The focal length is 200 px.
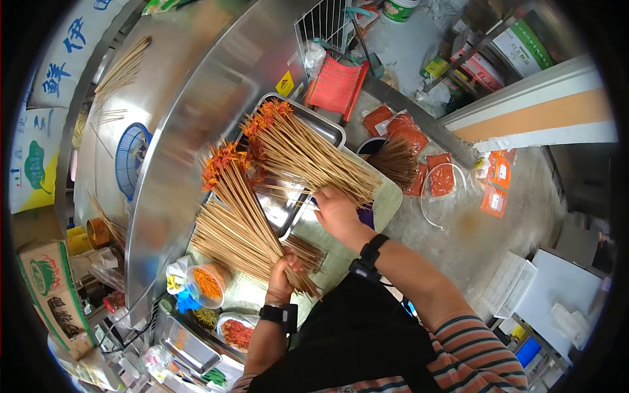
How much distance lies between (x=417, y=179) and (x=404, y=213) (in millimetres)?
218

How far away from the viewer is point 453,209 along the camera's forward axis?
42.65 inches

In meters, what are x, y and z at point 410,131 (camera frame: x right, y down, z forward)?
(0.540, -0.367, 1.030)

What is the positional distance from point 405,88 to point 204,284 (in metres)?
1.718

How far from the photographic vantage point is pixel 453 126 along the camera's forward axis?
3.153 ft

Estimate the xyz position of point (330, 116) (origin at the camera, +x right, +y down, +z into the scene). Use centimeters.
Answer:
(8.0, -44.5, 108.4)

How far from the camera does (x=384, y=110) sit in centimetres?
105.5

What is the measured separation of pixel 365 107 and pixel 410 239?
0.840m

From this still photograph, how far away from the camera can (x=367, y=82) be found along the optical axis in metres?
1.024

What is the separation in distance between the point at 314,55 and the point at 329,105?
24.9 centimetres

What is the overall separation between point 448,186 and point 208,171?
4.132 feet

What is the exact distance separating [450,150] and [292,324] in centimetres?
127.6

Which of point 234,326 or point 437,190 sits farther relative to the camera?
point 437,190

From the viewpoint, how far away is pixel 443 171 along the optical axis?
1.066 metres

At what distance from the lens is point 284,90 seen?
683mm

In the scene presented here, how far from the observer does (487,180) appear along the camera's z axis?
1.022 meters

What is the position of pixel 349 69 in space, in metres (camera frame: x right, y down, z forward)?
(0.149, -0.564, 0.772)

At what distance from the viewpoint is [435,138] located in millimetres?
1051

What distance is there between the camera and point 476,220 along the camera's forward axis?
3.449 feet
